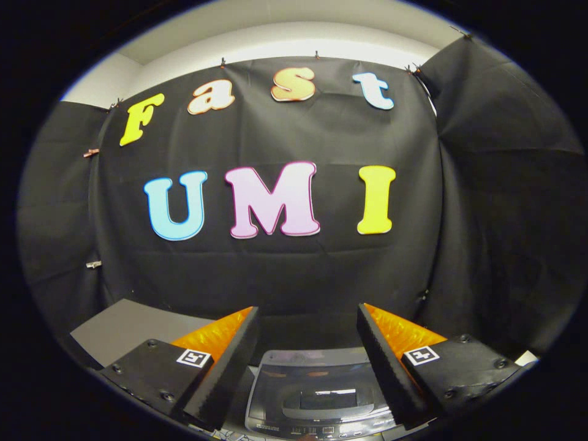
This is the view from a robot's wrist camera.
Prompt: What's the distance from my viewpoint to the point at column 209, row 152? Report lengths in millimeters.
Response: 736

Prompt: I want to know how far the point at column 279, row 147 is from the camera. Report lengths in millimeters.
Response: 737

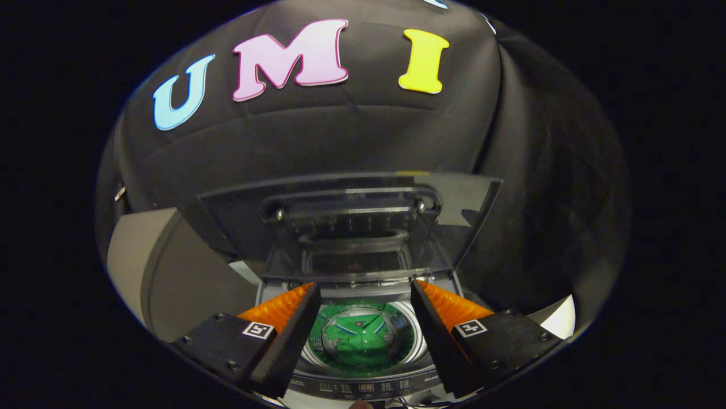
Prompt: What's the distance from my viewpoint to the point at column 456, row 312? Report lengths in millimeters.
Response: 89

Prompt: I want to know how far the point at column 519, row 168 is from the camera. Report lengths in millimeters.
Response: 476

